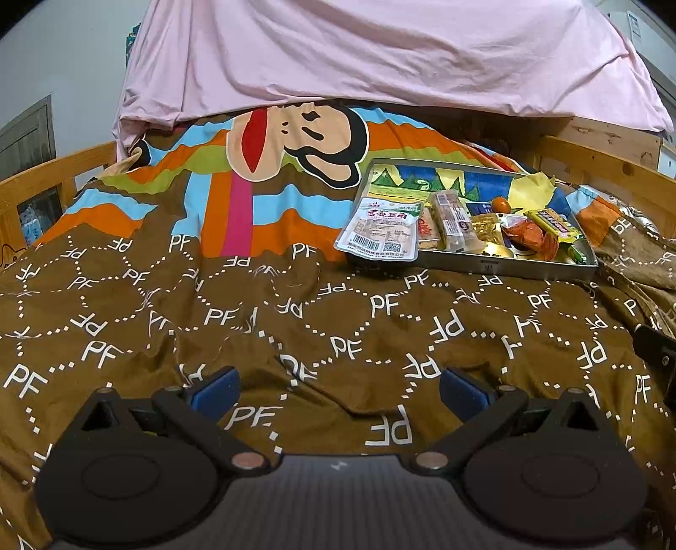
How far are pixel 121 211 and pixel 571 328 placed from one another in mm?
610

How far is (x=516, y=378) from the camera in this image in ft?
0.64

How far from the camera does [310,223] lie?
44.2cm

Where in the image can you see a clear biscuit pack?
[452, 220]

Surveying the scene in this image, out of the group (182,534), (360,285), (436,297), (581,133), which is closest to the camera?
(182,534)

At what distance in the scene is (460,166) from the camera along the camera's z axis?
510 millimetres

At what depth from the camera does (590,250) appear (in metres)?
0.33

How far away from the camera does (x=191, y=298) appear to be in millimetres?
300

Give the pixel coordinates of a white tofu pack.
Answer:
[382, 230]

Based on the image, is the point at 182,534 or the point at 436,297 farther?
the point at 436,297

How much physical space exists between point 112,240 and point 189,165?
0.22 m

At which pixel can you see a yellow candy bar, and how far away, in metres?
(554, 224), 0.371 metres

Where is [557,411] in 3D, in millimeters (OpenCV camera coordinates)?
(63, 34, 71)

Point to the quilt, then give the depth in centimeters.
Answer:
(211, 296), 32.0 centimeters

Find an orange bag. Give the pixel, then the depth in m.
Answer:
[530, 235], 0.372 m

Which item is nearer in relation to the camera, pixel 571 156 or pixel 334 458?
pixel 334 458

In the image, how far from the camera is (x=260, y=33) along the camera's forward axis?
60.7cm

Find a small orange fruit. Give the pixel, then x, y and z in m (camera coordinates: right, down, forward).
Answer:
(500,205), at (0.251, -0.138, 0.434)

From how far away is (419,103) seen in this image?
0.60 meters

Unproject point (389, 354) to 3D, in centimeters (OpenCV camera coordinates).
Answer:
(3.9, 4.9, 24.8)

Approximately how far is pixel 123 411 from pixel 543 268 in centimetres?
42.2

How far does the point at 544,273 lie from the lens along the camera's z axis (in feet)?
1.11

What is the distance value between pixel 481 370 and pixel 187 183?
0.51 m
